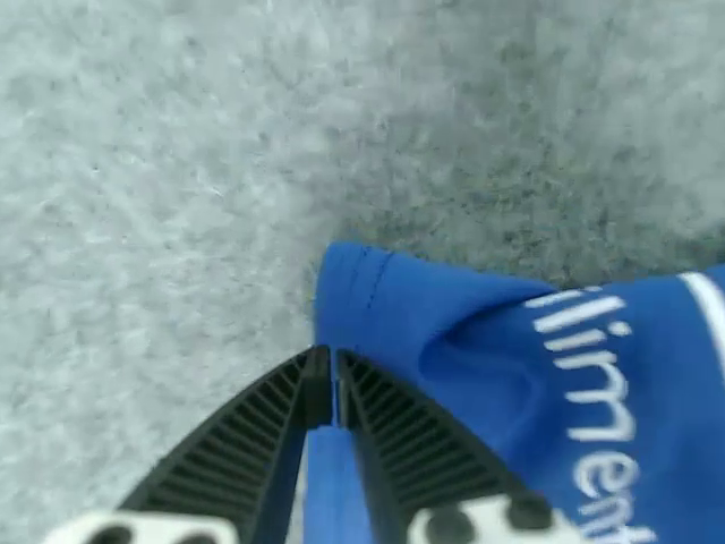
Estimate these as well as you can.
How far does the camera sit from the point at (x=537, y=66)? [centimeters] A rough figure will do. 13 cm.
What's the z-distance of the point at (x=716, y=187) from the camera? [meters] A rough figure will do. 0.13 m.
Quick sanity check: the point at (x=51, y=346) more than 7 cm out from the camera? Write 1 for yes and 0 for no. 1
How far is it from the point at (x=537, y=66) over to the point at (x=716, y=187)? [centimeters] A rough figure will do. 6 cm.
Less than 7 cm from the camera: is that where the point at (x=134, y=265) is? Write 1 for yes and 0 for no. 0
